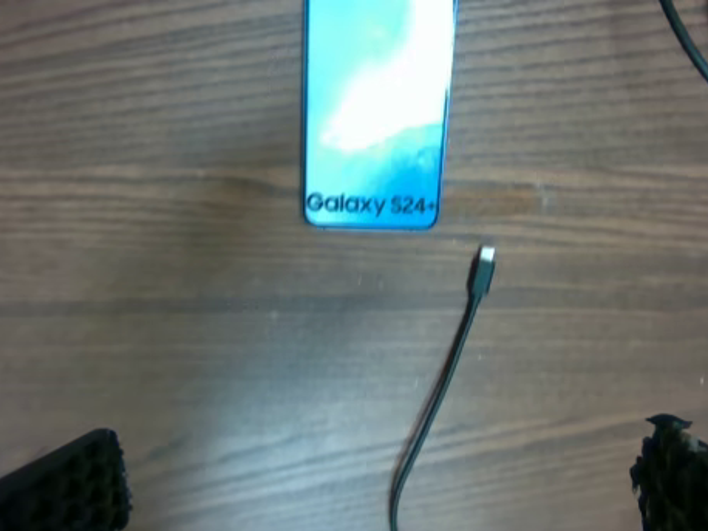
Suppose you drive the end effector forward by 50 centimeters. Would you still come up short of the phone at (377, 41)? No
What move in the plane at right angles to the fingers makes the tool tip face the phone head-on? 0.5 centimeters right; 6.9 centimeters up
